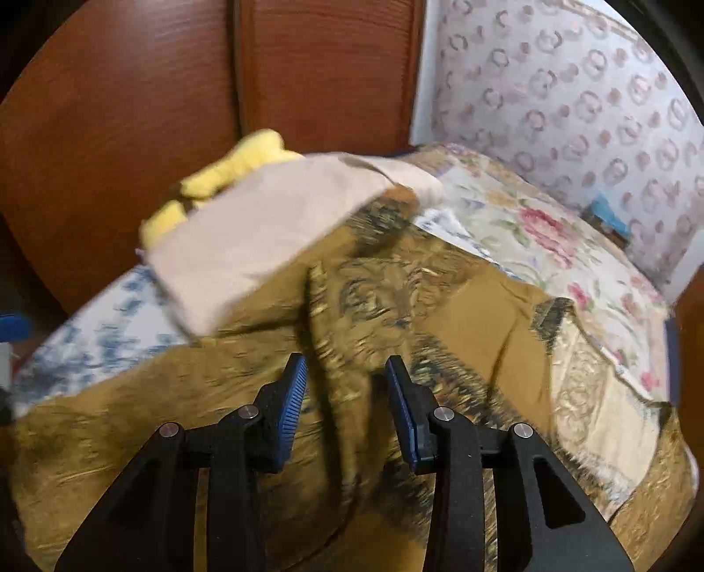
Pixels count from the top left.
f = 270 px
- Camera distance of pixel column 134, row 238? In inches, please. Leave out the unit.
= 20.8
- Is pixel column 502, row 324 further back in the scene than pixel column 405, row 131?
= Nope.
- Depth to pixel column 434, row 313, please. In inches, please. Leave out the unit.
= 6.5
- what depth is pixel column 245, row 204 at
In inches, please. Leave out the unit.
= 7.4
